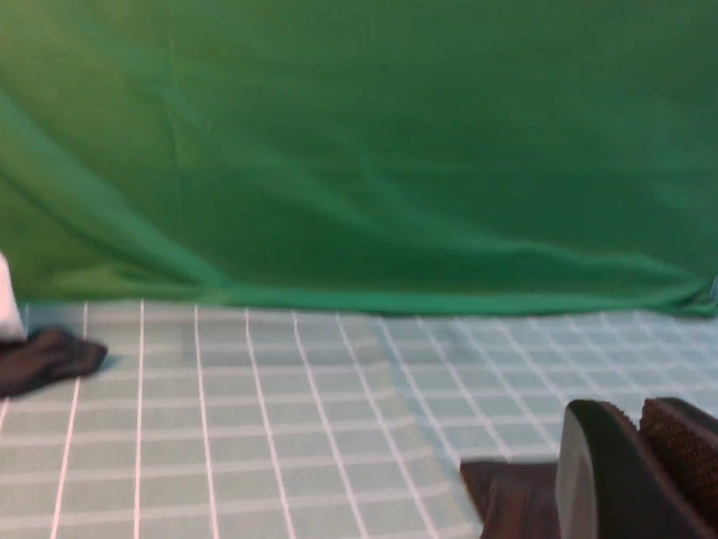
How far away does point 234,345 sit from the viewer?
0.63 metres

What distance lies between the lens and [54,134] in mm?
581

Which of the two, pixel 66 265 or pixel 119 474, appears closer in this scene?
pixel 119 474

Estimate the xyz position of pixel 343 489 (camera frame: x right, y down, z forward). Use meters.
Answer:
(-0.011, 0.159, 0.486)

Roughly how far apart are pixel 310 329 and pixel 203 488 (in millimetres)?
241

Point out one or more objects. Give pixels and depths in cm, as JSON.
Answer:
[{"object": "shirt", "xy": [515, 494], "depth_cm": 50.8}]

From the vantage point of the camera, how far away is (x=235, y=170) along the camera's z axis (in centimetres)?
62.6

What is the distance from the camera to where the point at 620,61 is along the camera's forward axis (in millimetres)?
670

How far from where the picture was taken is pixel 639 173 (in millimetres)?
738

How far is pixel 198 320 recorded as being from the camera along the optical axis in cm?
66.4

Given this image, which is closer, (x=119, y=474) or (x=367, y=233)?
(x=119, y=474)

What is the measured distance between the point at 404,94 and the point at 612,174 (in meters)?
0.26

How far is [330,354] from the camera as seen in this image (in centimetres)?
64.7

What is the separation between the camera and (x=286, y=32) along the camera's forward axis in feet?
1.90

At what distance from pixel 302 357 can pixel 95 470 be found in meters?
0.22

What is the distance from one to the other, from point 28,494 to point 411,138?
436 mm

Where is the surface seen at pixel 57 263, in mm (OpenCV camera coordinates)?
(-284, -5, 644)
